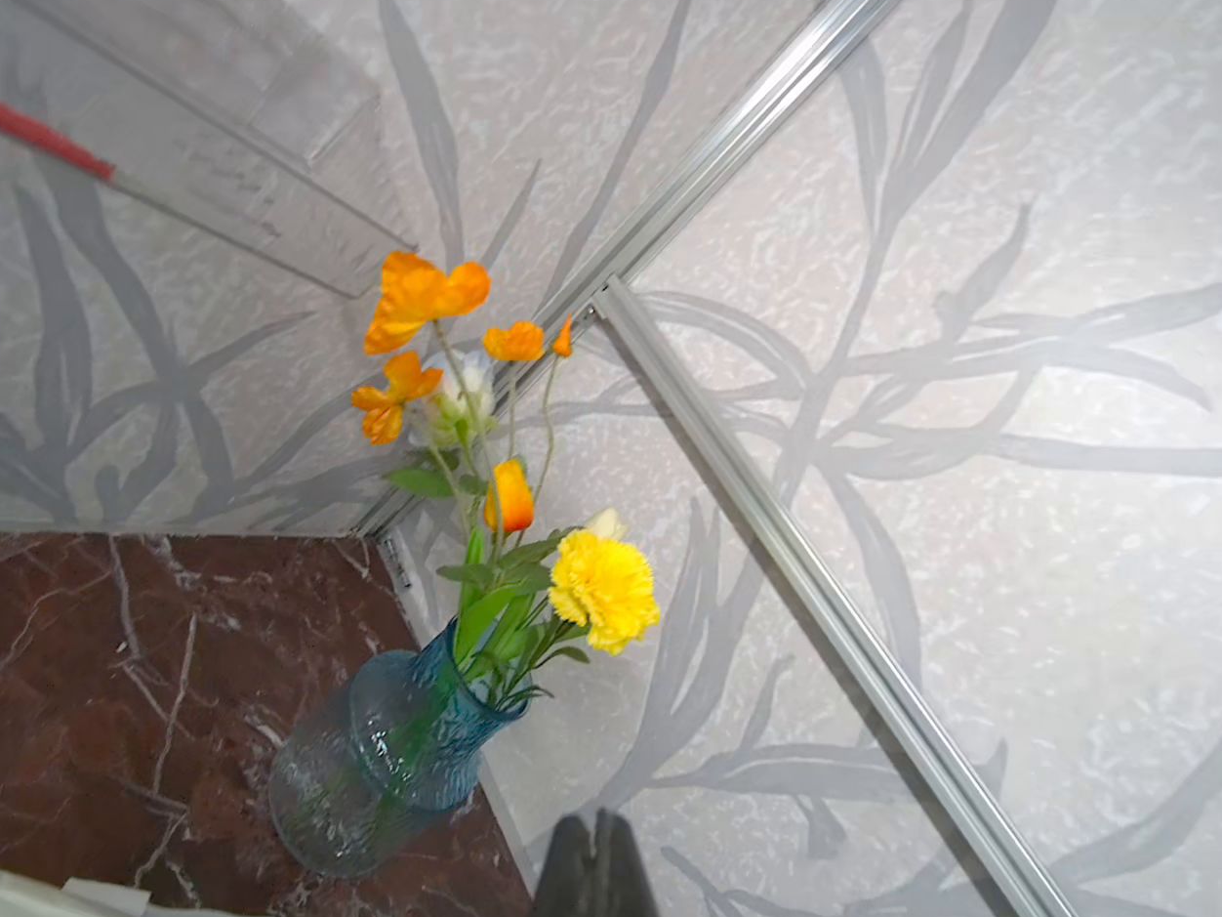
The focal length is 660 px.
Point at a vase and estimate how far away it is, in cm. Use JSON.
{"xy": [378, 765], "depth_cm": 46.0}
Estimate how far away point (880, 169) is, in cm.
57.3
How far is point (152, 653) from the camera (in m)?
0.502
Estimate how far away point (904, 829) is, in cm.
52.4
